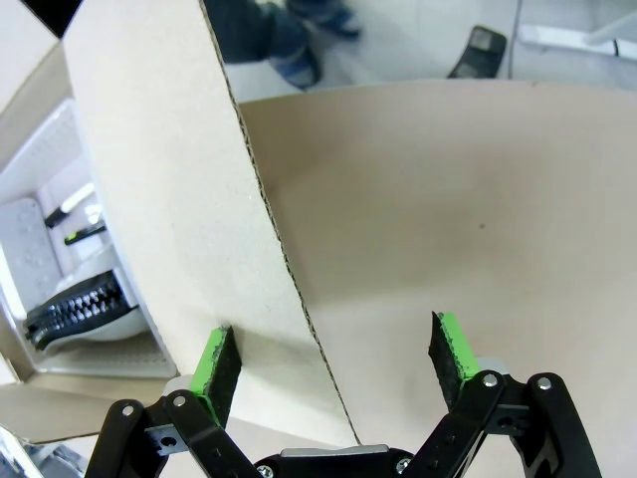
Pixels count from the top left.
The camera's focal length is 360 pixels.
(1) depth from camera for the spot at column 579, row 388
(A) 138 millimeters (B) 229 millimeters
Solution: (B)
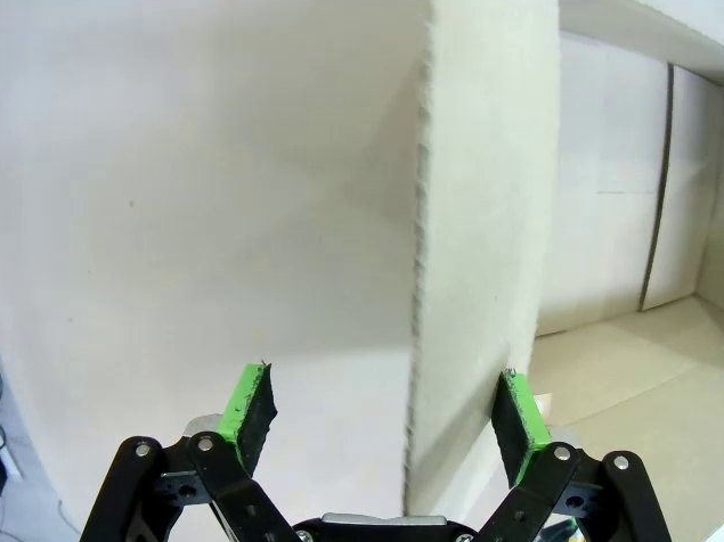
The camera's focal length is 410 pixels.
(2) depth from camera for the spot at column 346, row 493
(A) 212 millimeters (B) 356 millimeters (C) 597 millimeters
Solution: (B)
